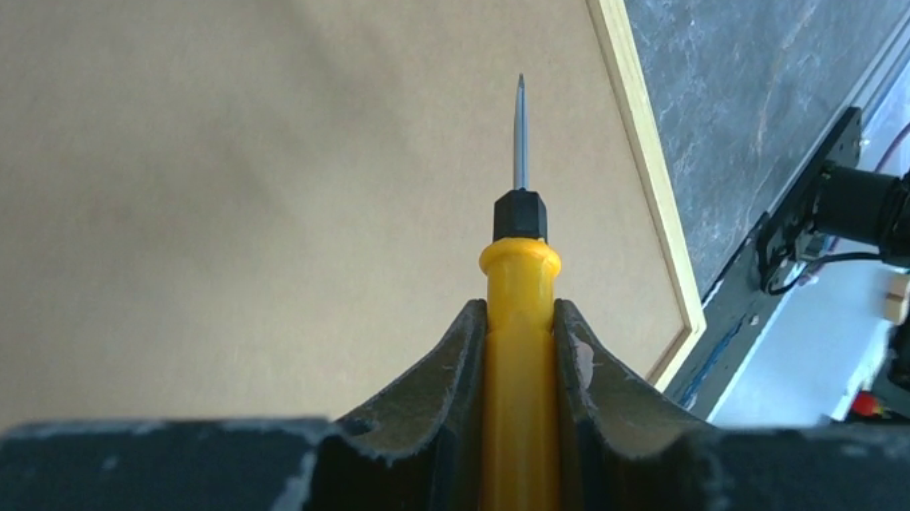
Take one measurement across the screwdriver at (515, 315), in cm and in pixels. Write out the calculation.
True size ~ 1.4 cm
Opposite edges: (487, 315), (552, 315)
Apparent size = 552 - 487 = 65 px
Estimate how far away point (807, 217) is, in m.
0.507
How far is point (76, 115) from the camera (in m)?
0.138
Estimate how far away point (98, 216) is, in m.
0.147
